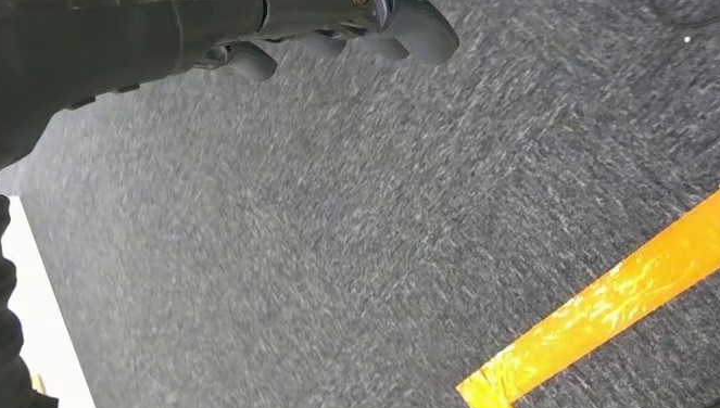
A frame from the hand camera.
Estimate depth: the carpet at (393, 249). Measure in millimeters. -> 715
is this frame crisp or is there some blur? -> There's some blur, most noticeable in the floor texture.
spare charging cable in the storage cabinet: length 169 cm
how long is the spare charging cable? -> 169 cm
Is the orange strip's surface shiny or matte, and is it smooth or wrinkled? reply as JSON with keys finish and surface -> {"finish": "shiny", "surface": "wrinkled"}
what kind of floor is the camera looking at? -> It's looking at a grey carpeted floor.
